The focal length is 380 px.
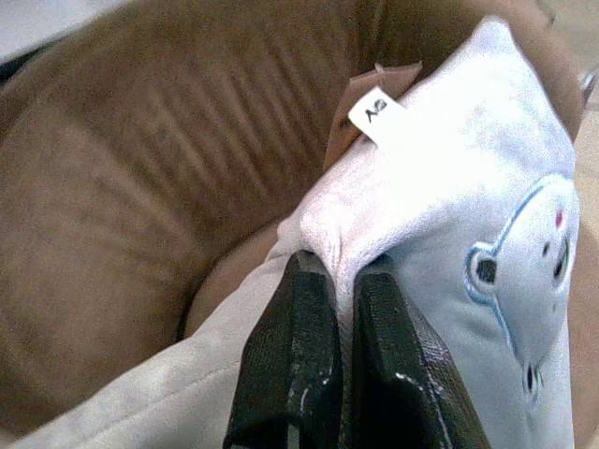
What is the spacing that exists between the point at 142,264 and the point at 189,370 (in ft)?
1.57

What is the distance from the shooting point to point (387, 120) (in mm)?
126

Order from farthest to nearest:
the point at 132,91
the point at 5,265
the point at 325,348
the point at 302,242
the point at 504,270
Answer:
the point at 132,91
the point at 5,265
the point at 504,270
the point at 302,242
the point at 325,348

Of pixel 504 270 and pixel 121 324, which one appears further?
pixel 121 324

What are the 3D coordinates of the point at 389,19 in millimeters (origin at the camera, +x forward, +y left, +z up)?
(550, -127, 300)

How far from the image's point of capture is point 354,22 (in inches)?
22.36

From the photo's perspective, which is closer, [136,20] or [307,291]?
[307,291]

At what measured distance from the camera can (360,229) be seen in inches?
3.54

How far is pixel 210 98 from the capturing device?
0.56m

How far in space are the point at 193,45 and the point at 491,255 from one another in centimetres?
55.2

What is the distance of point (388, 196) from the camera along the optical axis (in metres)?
0.10

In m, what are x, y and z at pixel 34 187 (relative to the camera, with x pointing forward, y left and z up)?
(0.455, 0.322, 0.045)

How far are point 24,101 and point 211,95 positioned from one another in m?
0.24

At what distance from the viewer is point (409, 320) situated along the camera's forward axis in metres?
0.07

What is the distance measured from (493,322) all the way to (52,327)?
47.0cm

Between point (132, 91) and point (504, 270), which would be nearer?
point (504, 270)

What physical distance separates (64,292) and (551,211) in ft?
1.61

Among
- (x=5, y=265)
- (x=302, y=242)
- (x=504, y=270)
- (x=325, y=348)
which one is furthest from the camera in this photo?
(x=5, y=265)

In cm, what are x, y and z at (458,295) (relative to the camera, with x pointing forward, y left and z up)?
(11.0, -4.5, -2.0)

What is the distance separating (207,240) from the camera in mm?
630

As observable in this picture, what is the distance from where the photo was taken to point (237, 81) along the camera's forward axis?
0.57 metres

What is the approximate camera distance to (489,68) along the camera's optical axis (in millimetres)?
145

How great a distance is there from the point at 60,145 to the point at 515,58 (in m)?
0.52
